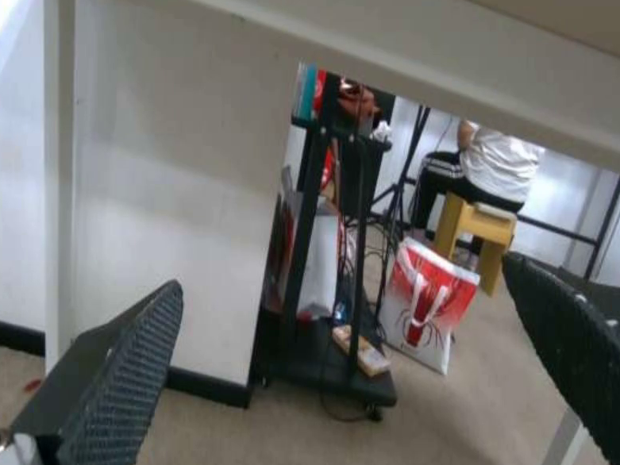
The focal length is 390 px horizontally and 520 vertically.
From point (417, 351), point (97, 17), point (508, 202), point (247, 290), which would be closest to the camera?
point (97, 17)

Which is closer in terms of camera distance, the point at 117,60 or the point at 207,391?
the point at 117,60

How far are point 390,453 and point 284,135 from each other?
66.1 cm

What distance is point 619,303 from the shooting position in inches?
3.29

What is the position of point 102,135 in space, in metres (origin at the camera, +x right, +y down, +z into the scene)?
(-0.434, -0.152, 0.805)

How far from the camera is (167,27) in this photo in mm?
762

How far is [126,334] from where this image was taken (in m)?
0.085

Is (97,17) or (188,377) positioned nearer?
(97,17)

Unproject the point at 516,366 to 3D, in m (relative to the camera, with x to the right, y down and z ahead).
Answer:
(0.870, 0.424, 1.602)

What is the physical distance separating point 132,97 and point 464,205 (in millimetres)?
1813

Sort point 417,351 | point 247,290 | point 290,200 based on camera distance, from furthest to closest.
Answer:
point 417,351 → point 290,200 → point 247,290

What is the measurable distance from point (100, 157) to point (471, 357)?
142.1cm

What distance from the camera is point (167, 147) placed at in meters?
0.817

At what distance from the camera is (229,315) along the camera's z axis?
0.912 metres

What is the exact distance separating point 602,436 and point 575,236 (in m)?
3.449

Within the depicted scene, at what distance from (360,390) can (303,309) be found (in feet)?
0.795

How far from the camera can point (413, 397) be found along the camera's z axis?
4.004 feet

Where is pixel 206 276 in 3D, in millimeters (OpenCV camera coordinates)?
(-238, 78, 886)

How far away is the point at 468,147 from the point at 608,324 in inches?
88.65

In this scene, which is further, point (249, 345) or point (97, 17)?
point (249, 345)

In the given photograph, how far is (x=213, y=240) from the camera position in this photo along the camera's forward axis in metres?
0.868

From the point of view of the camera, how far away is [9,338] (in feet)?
2.956

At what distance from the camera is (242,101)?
804 millimetres
